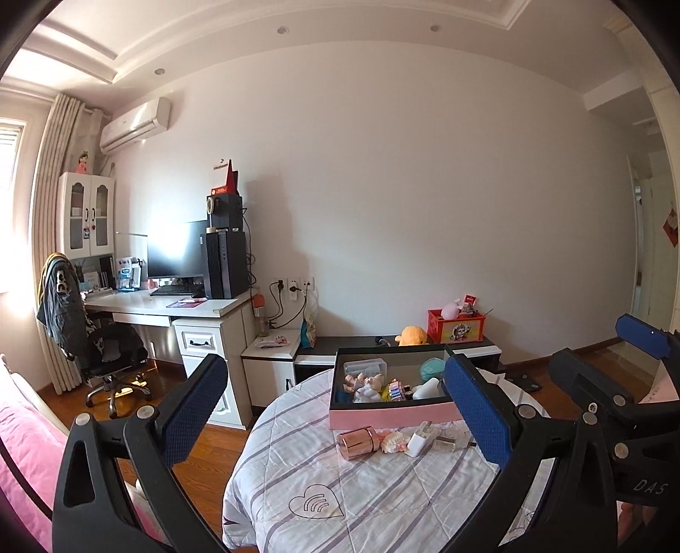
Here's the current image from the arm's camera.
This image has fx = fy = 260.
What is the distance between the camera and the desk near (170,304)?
1253 mm.
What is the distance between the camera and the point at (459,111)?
1421 mm.
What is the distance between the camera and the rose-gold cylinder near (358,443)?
329 mm.
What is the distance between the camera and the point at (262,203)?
1593 mm.
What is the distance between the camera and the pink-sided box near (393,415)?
397 mm.
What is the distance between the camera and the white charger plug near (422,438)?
315 mm.
